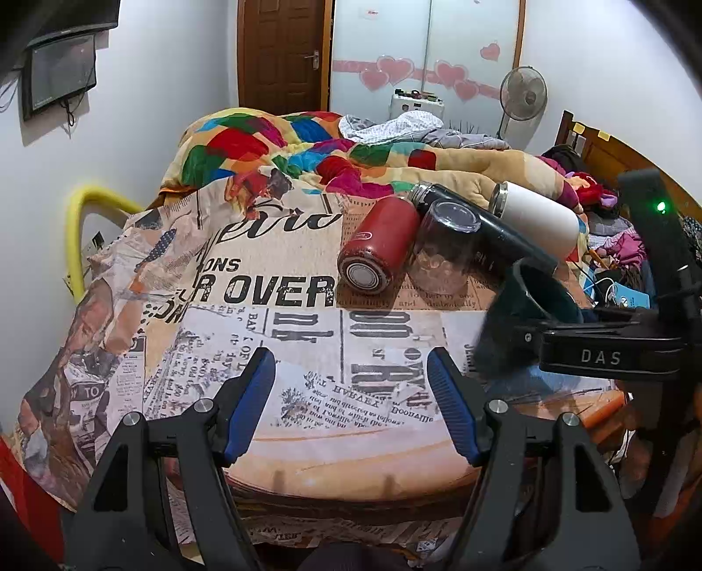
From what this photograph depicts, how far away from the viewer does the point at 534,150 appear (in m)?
1.491

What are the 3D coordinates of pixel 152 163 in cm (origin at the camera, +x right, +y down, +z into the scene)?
(-120.4, -72.1, 117.9)

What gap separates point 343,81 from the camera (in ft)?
5.339

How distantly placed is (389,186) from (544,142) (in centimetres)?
165.4

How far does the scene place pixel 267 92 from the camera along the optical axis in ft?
6.861

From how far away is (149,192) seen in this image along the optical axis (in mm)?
1204

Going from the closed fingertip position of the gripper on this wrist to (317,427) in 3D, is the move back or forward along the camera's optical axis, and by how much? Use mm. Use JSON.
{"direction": "forward", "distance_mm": 55}

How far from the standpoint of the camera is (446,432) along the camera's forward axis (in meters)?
0.183

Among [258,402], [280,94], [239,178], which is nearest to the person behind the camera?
[258,402]

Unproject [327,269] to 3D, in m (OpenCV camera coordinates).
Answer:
(-0.027, -0.015, 0.299)

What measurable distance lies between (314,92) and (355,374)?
2.734m

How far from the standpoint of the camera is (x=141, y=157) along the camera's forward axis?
1.062 m

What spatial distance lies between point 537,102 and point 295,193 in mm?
1856

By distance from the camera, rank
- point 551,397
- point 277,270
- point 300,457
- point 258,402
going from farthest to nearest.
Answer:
point 277,270, point 551,397, point 300,457, point 258,402

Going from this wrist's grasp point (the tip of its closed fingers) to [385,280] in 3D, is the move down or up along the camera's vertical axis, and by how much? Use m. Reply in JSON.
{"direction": "up", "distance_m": 0.038}

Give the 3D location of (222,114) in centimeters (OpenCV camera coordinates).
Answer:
(-44.6, -58.0, 72.1)

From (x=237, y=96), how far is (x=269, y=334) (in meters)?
2.889

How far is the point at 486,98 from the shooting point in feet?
5.331

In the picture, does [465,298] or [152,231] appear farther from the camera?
[152,231]

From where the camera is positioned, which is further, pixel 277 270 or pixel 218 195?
pixel 218 195

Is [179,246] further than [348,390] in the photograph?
Yes

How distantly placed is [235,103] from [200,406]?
3.014 meters

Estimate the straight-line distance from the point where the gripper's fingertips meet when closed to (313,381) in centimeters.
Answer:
9.8

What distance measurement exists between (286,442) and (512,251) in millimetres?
287

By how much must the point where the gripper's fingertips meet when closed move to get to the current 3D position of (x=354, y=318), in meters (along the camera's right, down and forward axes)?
(0.003, -0.001, 0.126)

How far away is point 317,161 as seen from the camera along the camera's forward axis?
28.42 inches

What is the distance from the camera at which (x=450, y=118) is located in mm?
1789
